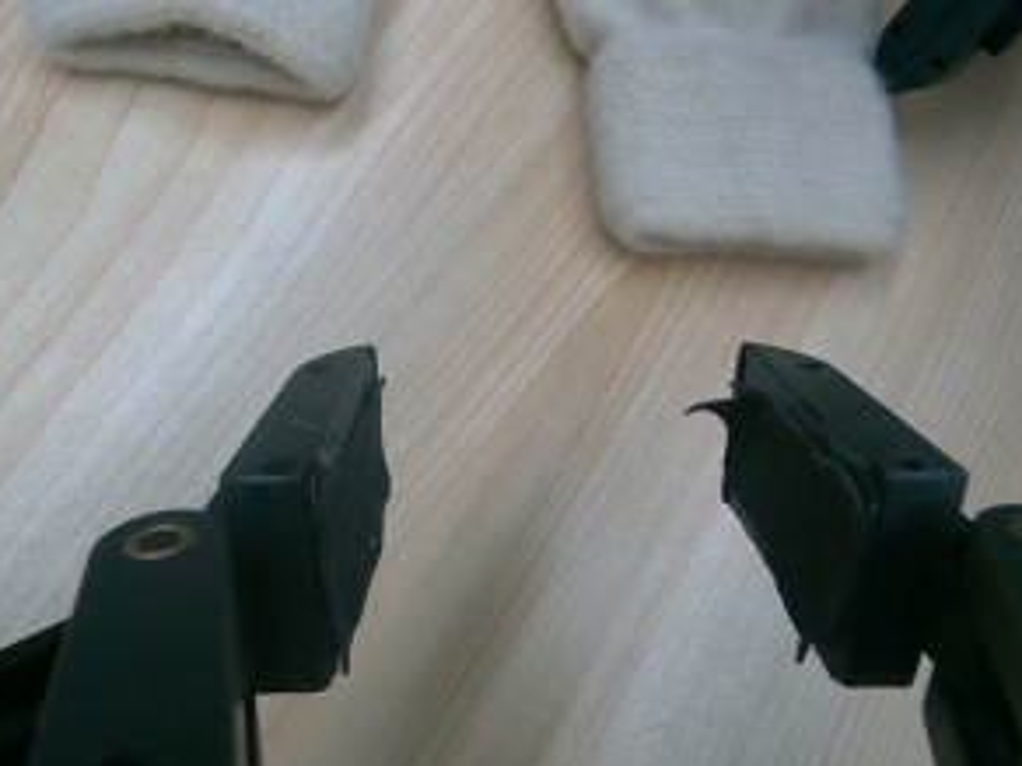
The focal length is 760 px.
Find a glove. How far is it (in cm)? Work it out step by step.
Location: (740, 124)
Endpoints: (589, 129), (890, 129)
Span in the image = 890 − 589 = 301 px
Physical span ≈ 7.1 cm
Distance from the camera = focal length × physical span ÷ span in the image = 760 × 7.1 ÷ 301 = 17.9 cm
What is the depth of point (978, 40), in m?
0.172
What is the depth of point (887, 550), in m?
0.076
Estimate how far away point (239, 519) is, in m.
0.078
